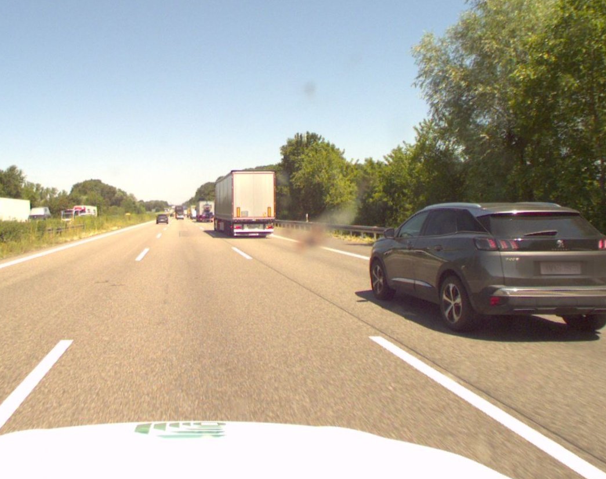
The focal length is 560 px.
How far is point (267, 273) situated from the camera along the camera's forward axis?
14.3m

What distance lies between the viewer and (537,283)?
6354mm

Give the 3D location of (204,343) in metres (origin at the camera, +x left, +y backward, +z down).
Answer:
(1.18, -6.51, 1.19)

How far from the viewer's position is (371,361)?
20.0 ft

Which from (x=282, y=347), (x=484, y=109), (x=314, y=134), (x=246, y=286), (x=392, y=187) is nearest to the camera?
(x=282, y=347)

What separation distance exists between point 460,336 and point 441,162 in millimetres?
22119

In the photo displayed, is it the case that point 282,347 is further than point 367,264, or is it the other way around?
point 367,264

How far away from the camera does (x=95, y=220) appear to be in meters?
47.4

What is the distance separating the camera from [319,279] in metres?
12.9

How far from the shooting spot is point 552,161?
22.3 metres

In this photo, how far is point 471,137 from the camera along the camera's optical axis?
23.1 meters

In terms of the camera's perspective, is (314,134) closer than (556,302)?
No

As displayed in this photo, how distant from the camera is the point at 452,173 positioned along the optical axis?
2784cm

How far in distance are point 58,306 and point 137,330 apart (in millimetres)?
2420

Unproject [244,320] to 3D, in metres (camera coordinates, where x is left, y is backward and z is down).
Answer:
(0.89, -7.95, 1.13)

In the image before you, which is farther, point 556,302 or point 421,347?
point 421,347

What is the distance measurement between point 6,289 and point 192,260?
25.3 feet

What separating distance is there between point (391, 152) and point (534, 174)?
1791 centimetres

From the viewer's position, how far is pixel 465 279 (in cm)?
752

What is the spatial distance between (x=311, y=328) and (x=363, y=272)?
7.15 m

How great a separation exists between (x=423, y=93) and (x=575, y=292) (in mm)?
19170

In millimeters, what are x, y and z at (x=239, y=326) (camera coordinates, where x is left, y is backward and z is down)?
(887, -7445, 1129)

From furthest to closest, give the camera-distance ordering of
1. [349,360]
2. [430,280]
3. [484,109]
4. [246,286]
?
[484,109]
[246,286]
[430,280]
[349,360]
